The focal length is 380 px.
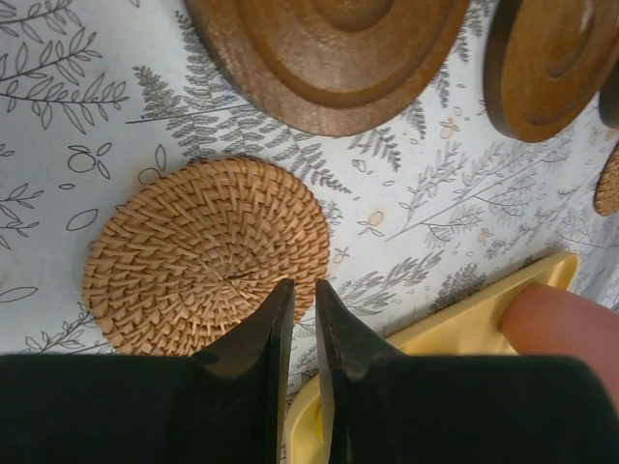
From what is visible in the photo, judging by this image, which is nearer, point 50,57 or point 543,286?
point 50,57

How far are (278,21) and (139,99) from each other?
47 mm

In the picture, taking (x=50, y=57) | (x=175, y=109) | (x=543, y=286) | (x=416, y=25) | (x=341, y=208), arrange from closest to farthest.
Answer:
1. (x=50, y=57)
2. (x=175, y=109)
3. (x=416, y=25)
4. (x=341, y=208)
5. (x=543, y=286)

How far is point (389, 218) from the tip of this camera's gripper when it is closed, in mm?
70

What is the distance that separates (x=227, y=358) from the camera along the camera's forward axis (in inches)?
2.86

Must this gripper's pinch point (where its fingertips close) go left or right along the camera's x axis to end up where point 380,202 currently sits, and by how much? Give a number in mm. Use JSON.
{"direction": "right", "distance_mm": 38}

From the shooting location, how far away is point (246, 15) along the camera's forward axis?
0.106 metres

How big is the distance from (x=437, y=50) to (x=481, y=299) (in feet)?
0.623

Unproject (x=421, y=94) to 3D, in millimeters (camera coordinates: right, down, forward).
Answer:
(49, -64, 167)

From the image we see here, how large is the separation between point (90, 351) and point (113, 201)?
6.2 centimetres

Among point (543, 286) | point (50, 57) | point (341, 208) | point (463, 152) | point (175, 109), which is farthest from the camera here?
point (543, 286)

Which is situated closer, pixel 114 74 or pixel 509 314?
pixel 114 74

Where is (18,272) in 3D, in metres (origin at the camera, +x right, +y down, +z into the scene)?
(-0.091, 0.011, 0.115)

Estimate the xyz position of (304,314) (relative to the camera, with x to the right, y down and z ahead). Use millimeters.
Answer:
(-4, 40, 194)

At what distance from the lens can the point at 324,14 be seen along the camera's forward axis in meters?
0.118

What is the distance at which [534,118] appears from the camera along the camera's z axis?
205 millimetres

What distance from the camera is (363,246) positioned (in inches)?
7.69

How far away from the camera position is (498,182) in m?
0.235

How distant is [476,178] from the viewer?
0.720ft

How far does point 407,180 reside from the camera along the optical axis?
189 mm

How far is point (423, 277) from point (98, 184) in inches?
7.51

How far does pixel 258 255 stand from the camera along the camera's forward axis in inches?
5.62

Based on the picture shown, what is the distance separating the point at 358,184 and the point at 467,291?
161 mm

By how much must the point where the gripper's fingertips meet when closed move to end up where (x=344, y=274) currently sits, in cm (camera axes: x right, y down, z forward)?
(2.1, 0.1, 4.9)

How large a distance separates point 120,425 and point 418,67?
0.152 meters

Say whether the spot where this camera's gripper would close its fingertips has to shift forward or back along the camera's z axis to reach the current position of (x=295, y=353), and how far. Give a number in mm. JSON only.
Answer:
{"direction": "forward", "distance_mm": 57}

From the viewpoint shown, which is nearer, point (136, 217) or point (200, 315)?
point (136, 217)
